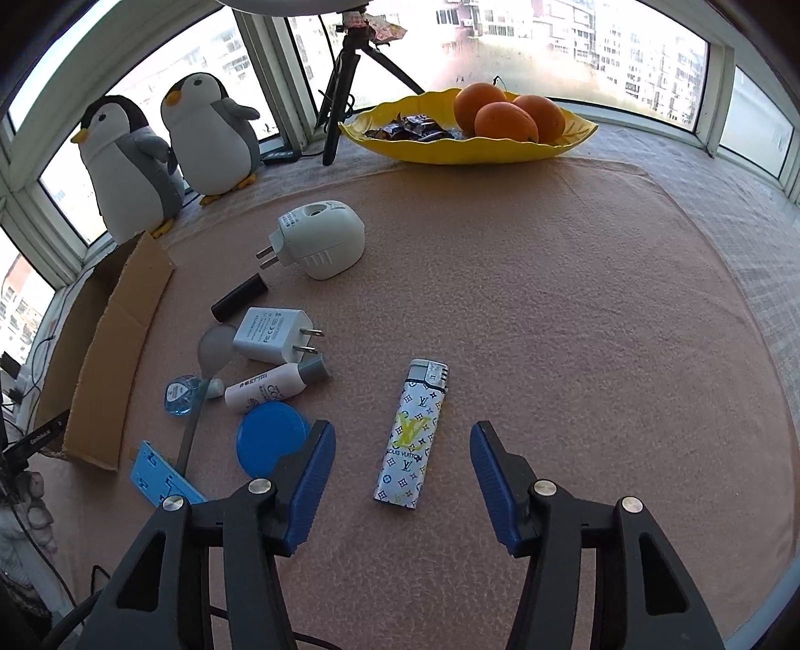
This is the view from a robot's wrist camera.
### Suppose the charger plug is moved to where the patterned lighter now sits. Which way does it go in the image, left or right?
Right.

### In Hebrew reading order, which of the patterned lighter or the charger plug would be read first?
The patterned lighter.

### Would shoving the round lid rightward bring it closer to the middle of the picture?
Yes.

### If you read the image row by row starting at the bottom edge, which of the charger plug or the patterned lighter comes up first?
The patterned lighter.

